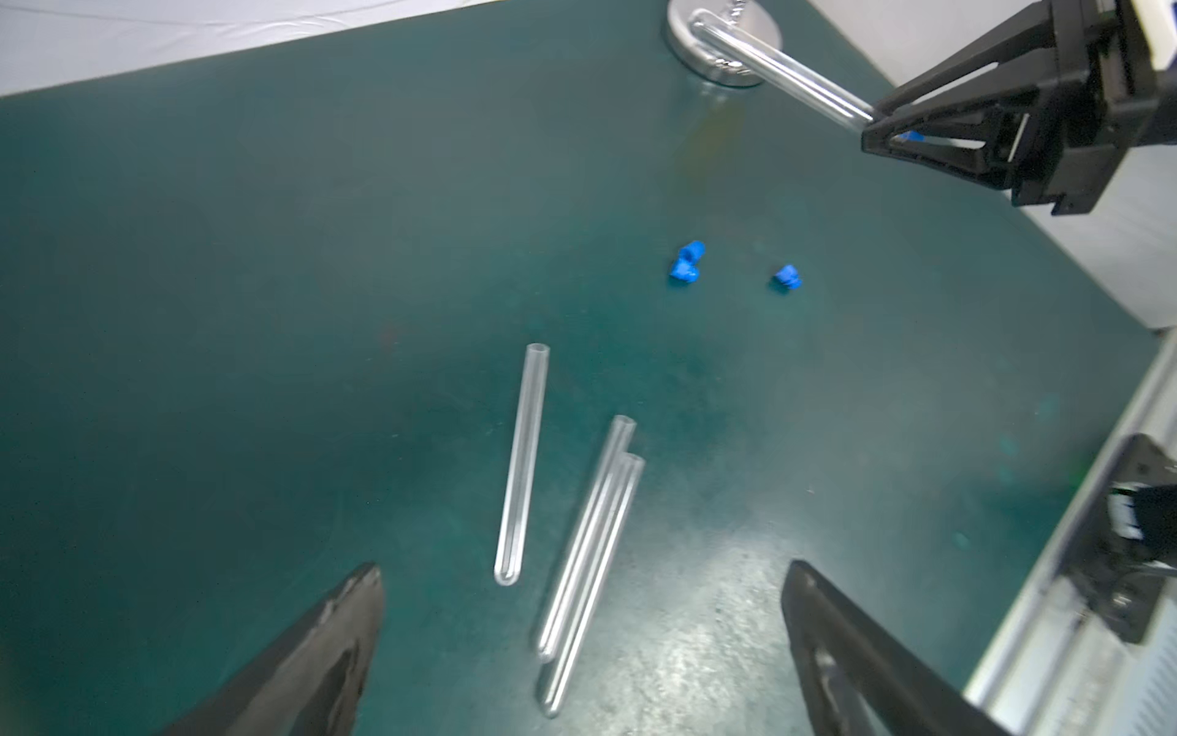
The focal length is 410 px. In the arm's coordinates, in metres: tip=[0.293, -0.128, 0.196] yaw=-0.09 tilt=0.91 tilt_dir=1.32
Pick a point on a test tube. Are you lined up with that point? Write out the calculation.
Test tube: pixel (509, 558)
Spot straight below the gripper: (521, 566)
Error right in the picture ~ -0.008 m
Error up in the picture ~ 0.004 m
Picture right, in the arm's axes = (cos(yaw), sin(yaw)) = (cos(-0.09), sin(-0.09)) = (0.996, -0.090)
Picture up, in the arm's axes = (-sin(yaw), cos(yaw)) = (0.090, 0.996)
Move = error right * picture right + error up * picture up = -0.008 * (0.996, -0.090) + 0.004 * (0.090, 0.996) = (-0.008, 0.005) m
Target = tip + move = (0.293, -0.128) + (-0.008, 0.005) = (0.285, -0.123) m
Length of the move = sqrt((-0.008)**2 + 0.005**2) = 0.009 m
Lined up (within 0.02 m)? 0.009 < 0.02, so yes
